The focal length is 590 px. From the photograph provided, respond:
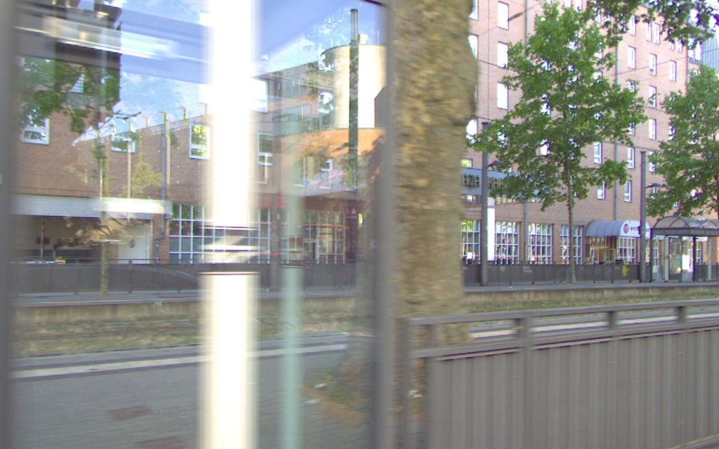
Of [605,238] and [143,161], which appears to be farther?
[605,238]

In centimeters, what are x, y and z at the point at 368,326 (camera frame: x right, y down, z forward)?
(7, 82, 494)

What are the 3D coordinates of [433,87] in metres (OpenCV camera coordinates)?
(0.58, -1.06, 4.91)

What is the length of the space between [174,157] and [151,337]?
20544 mm

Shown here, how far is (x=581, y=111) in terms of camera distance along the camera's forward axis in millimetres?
25911

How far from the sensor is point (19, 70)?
1589 millimetres

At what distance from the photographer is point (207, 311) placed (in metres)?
13.2

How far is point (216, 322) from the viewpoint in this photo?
38.1 ft

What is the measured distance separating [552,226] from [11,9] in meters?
48.4

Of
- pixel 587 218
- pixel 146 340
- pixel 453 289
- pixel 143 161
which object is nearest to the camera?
pixel 453 289

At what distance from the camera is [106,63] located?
3440mm

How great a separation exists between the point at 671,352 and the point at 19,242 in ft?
11.7

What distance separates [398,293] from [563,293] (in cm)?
1823

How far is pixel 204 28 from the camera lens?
1982 millimetres

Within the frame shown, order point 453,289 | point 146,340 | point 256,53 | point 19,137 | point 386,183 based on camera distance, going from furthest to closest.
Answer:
point 146,340
point 453,289
point 386,183
point 256,53
point 19,137

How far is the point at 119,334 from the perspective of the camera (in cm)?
990

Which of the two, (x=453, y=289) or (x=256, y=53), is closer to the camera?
(x=256, y=53)

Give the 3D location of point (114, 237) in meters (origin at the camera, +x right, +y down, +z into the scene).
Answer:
(-12.45, 0.62, 28.98)

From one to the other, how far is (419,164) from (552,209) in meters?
44.8

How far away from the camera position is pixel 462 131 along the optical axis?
5144mm

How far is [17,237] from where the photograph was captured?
1.64 m

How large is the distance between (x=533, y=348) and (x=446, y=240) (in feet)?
10.2

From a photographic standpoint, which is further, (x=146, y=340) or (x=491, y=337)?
(x=146, y=340)
